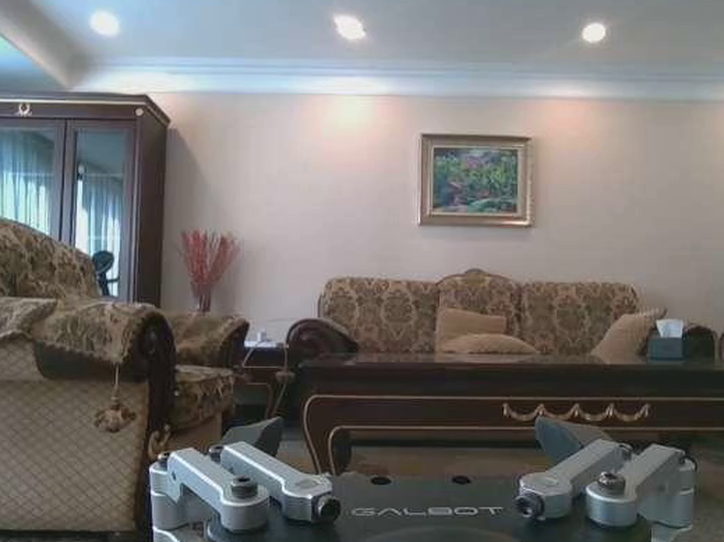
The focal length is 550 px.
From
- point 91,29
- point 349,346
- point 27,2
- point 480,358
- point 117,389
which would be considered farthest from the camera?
point 91,29

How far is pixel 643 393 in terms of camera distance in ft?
5.417

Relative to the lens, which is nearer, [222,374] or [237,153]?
[222,374]

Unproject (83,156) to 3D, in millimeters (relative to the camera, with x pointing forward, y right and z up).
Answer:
(3629, -1797, 735)

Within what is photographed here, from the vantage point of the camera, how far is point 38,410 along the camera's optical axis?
1547mm

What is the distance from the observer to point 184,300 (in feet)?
12.741

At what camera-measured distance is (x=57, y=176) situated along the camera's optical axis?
11.736 ft

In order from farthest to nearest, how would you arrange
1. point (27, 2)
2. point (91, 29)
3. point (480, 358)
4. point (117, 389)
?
point (91, 29), point (27, 2), point (480, 358), point (117, 389)

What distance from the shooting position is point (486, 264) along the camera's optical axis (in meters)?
3.885

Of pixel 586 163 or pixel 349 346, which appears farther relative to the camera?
pixel 586 163

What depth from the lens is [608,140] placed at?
13.033 feet

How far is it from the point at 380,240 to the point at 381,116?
90.7cm

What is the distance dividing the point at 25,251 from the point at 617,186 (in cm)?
364.3

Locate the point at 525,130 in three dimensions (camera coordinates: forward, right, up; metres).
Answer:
(3.997, 1.183, 1.019)

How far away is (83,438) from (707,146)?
14.173 feet

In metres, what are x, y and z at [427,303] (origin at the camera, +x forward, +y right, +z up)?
(3.559, 0.427, -0.210)

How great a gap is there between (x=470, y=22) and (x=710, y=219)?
2.209m

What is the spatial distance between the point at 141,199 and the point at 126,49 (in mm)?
1172

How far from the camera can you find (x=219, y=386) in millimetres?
1990

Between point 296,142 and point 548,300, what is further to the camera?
point 296,142

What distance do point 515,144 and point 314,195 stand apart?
4.882ft

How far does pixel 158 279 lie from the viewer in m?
3.843

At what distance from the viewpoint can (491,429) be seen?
5.434ft
